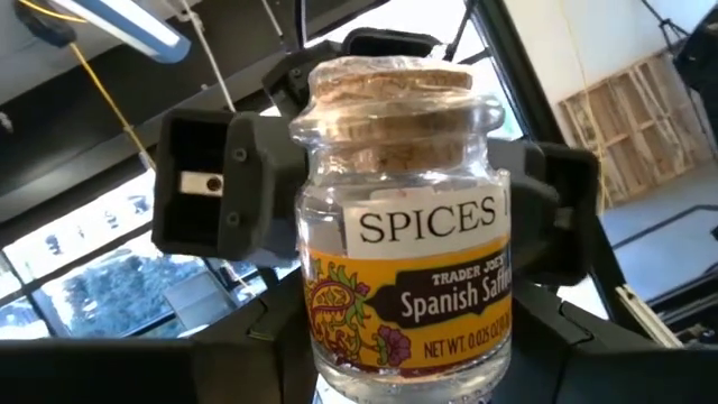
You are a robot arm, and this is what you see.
In this image, the depth of pixel (697, 147) is roughly 325 cm.
Between pixel (636, 137) and pixel (297, 276), the more distant from the lens is pixel (636, 137).
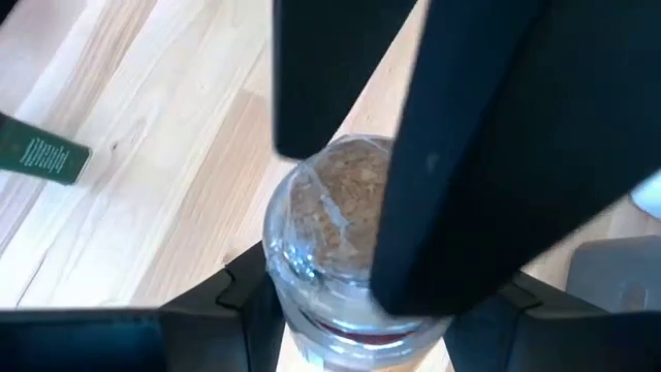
In this image, the depth of pixel (229, 209) is roughly 25 cm.
Between pixel (644, 300) and pixel (28, 116), the more distant from the lens is pixel (28, 116).
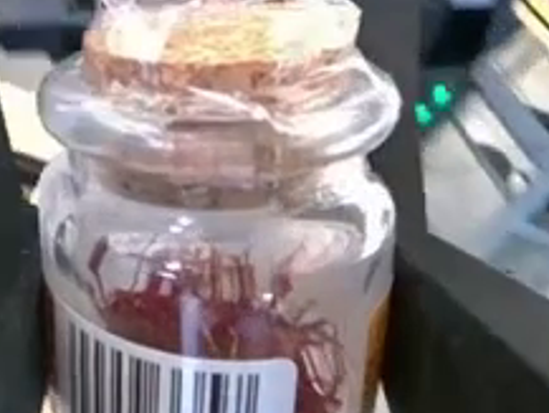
In this image, the depth of pixel (537, 406) is roughly 7 cm.
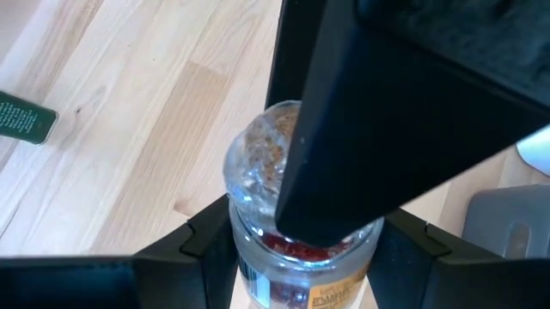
In this image, the depth of pixel (190, 188) is roughly 25 cm.
